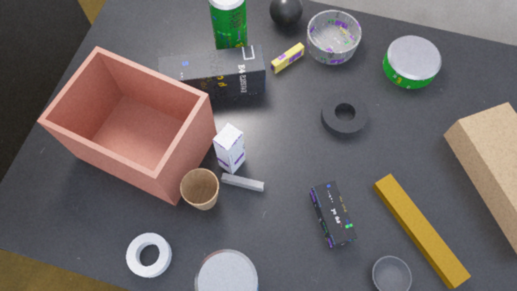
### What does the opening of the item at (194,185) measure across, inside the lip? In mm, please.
48

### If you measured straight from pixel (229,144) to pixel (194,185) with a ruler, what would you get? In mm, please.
97

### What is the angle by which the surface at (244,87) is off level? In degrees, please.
90

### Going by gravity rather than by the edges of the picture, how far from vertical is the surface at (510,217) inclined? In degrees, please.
0

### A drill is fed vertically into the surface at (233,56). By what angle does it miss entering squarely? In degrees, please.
0

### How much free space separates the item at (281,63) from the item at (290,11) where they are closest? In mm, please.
39

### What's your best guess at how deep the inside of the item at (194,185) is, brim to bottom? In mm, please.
53

